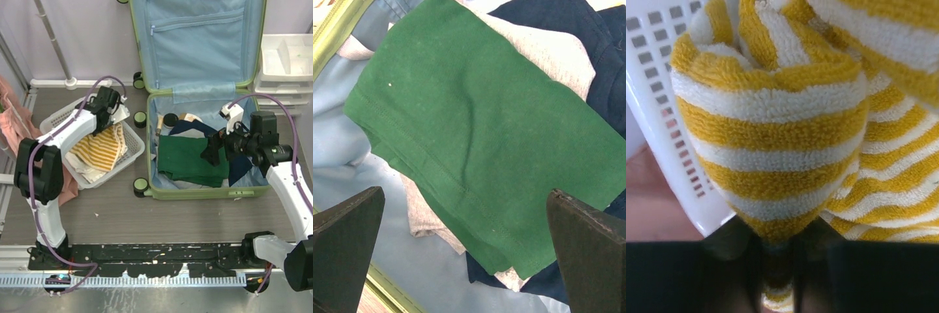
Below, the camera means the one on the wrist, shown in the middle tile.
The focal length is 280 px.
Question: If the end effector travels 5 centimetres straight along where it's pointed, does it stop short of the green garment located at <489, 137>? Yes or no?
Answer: Yes

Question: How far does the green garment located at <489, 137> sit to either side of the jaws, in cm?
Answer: Right: 2.3 centimetres

